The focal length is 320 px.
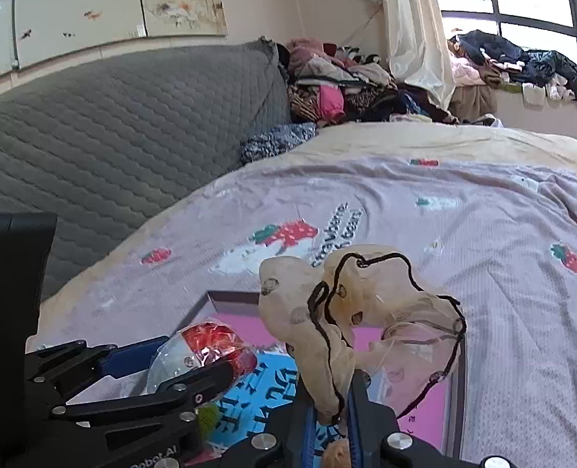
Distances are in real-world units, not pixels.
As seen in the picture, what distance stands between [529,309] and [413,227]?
0.227 meters

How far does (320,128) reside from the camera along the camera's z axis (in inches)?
62.97

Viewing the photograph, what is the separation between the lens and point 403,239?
1.444 feet

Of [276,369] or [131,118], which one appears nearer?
[276,369]

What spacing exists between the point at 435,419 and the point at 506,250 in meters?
0.273

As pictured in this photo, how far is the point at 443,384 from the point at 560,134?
269.2cm

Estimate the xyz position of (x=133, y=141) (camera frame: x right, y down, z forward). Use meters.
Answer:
(-0.480, -0.303, 0.873)

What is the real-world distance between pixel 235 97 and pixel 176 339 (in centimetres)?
130.3

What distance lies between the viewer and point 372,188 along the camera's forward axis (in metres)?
0.621

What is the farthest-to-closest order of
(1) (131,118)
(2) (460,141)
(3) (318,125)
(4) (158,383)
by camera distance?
(3) (318,125)
(2) (460,141)
(1) (131,118)
(4) (158,383)

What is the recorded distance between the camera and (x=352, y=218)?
527 mm

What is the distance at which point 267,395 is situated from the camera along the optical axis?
10.37 inches

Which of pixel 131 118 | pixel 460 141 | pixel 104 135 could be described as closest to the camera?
pixel 104 135

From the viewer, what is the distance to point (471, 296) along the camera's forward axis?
0.307m

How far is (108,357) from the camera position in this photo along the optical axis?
0.537 ft

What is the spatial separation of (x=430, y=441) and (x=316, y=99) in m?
1.712

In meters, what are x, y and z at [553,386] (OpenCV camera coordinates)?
(0.228, 0.122, 0.177)

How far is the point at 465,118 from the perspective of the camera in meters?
1.968

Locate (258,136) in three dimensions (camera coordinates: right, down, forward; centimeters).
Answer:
(-13.4, -42.0, 131.3)

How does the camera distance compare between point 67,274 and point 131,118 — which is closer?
point 67,274

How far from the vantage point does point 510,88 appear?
1.840m

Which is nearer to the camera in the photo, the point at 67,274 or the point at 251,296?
the point at 251,296

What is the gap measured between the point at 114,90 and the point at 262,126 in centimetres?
74.1
